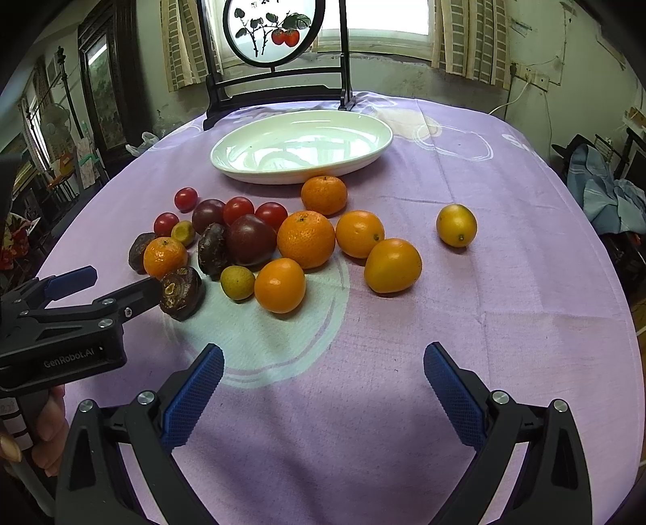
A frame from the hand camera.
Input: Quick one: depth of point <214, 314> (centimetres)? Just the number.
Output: 17
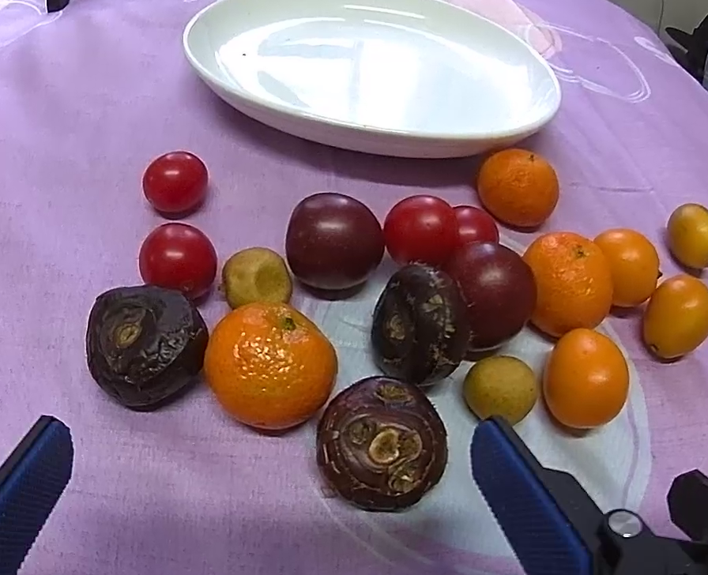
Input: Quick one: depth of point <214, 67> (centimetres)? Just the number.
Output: 28
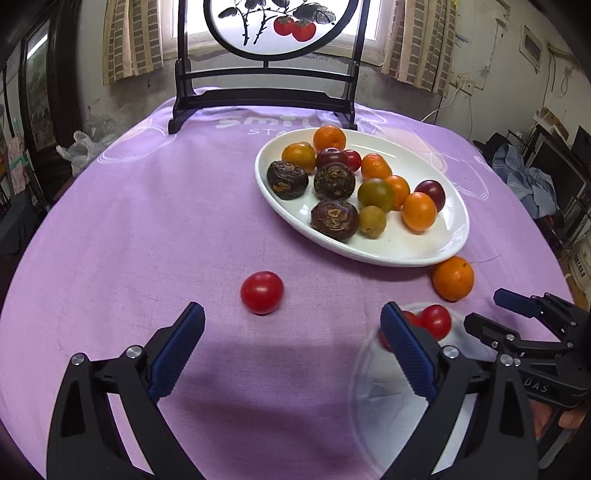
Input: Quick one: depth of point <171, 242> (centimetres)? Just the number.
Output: 19
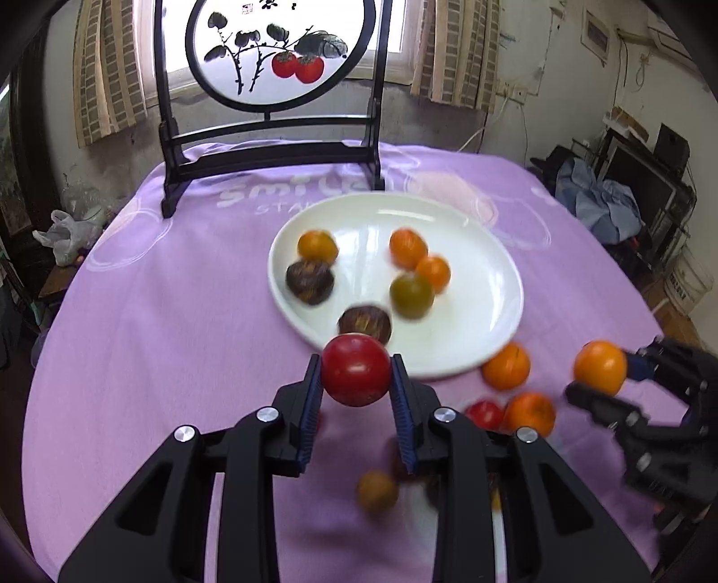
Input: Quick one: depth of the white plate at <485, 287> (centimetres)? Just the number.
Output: 28
